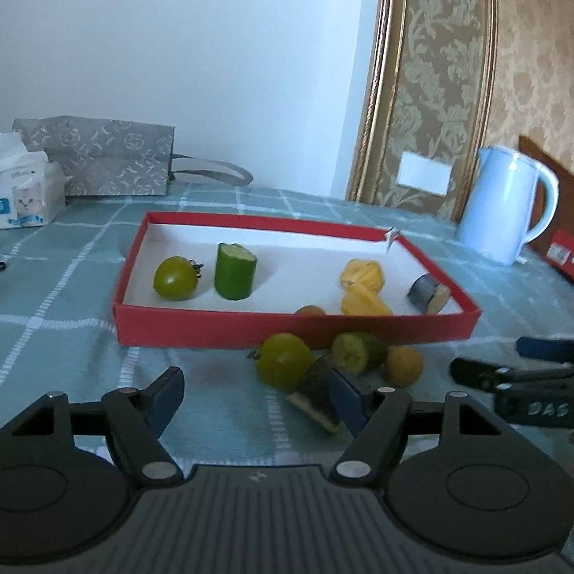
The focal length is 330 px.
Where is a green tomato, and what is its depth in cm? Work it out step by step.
Location: (175, 280)
Edge pixels: (168, 299), (183, 258)
Span in the image = √((183 − 168)² + (299 − 258)²) = 44 px
Real span ≈ 3.4 cm
Distance from the camera = focal length × real span ÷ span in the image = 330 × 3.4 ÷ 44 = 25.5 cm
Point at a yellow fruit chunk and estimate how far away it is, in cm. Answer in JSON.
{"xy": [364, 272], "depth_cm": 31.3}
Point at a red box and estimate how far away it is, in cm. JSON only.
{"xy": [153, 323], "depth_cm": 20.2}
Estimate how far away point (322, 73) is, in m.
0.687
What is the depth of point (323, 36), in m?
0.634
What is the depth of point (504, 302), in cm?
37.8
